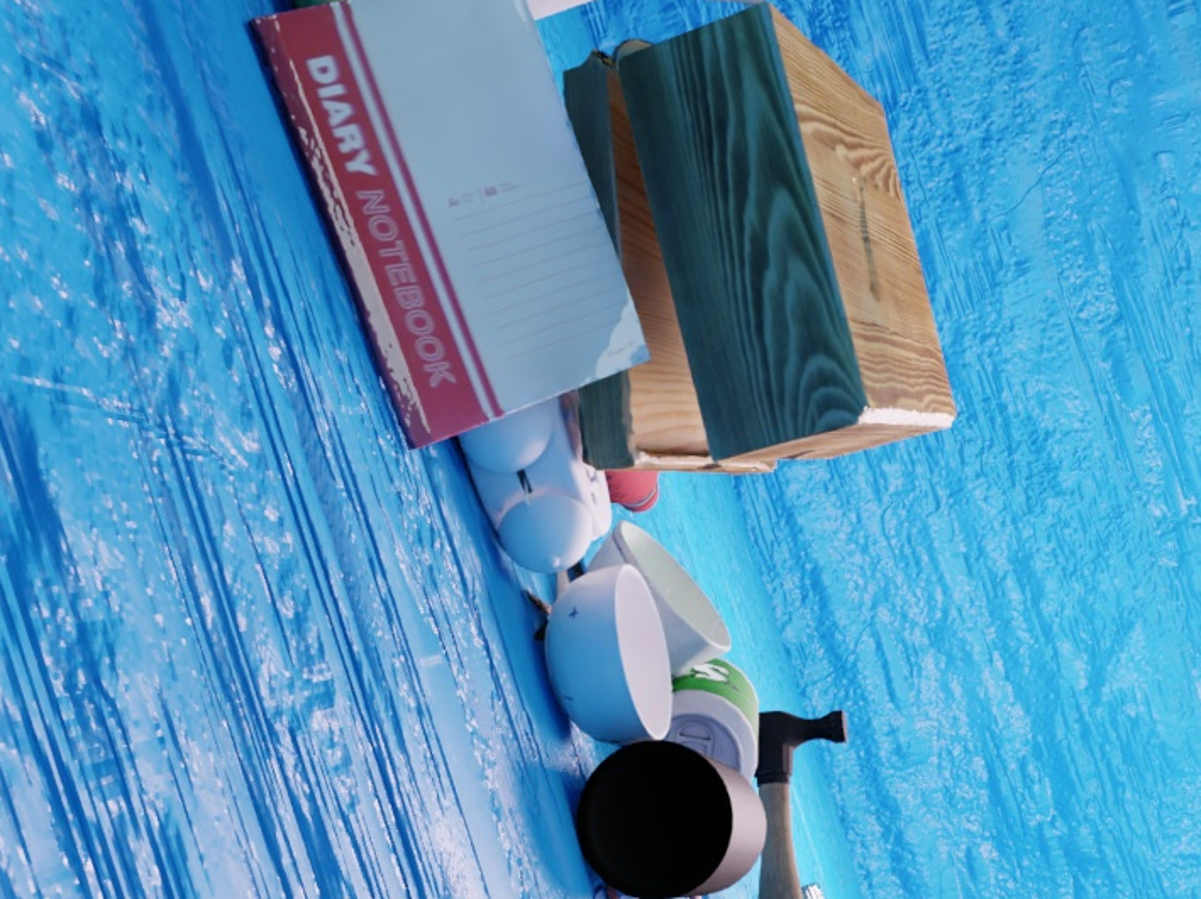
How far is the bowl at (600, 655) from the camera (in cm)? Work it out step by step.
Edge pixels: (615, 565), (615, 745)
True size: about 10.5 cm
Size in pixels = 745 - 565 = 180 px
Focal length: about 1550 px
Distance from the camera = focal length * true size / size in pixels = 1550 * 10.5 / 180 = 90.4 cm
